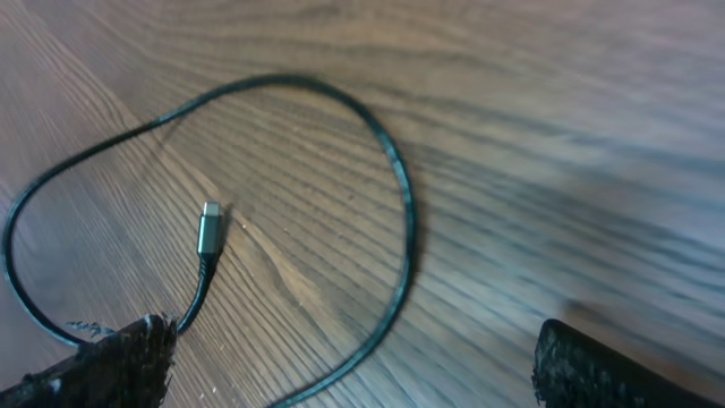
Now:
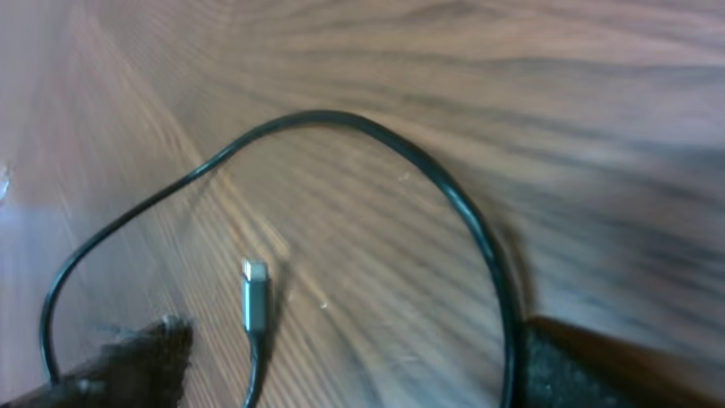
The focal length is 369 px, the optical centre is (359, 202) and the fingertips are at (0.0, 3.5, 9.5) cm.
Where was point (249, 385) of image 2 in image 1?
[195, 296]
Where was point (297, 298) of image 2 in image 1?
[233, 232]
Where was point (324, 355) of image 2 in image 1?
[253, 273]
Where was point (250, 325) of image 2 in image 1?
[202, 250]
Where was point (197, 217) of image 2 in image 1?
[141, 176]
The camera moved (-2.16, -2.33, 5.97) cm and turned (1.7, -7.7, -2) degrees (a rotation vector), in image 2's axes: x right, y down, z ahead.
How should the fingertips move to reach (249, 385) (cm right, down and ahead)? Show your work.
Match in image 1: (195, 296)
Lens distortion: small
Without the rotation = (195, 296) rotated by (-1.7, 7.7, 2) degrees = (247, 298)
Shift in y = 298 − 385 = -87 px
Pixels from centre = 298 − 202 = 96 px
Depth = (focal length × move down − pixels from centre × move ahead) / shift = (369 × (-2.33) − 96 × 5.97) / (-87) = (-859.77 − 573.12) / (-87) = -1432.89 / (-87) = 16.5 cm
Right of the camera = (x − centre x) × depth / focal length = (249 − 359) × 16.5 / 369 = -4.9 cm
Down from the camera = (y − centre y) × depth / focal length = (385 − 202) × 16.5 / 369 = 8.2 cm
Offset = (right, down, depth) − fingertips = (-4.9, 8.2, 16.5) − (0.0, 3.5, 9.5) = (-4.9, 4.7, 7.0) cm
Between the fingers? no
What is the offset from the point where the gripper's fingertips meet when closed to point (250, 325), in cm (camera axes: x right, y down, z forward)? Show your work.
Match in image 1: (202, 250)
Lens distortion: small
Without the rotation = (202, 250) rotated by (-1.7, 7.7, 2) degrees = (256, 254)
Shift in y = 254 − 325 = -71 px
Pixels from centre = 254 − 202 = 52 px
Depth = (focal length × move down − pixels from centre × move ahead) / shift = (369 × (-2.33) − 52 × 5.97) / (-71) = (-859.77 − 310.44) / (-71) = -1170.21 / (-71) = 16.5 cm
Right of the camera = (x − centre x) × depth / focal length = (250 − 359) × 16.5 / 369 = -4.9 cm
Down from the camera = (y − centre y) × depth / focal length = (325 − 202) × 16.5 / 369 = 5.5 cm
Offset = (right, down, depth) − fingertips = (-4.9, 5.5, 16.5) − (0.0, 3.5, 9.5) = (-4.9, 2.0, 7.0) cm
Between the fingers? no
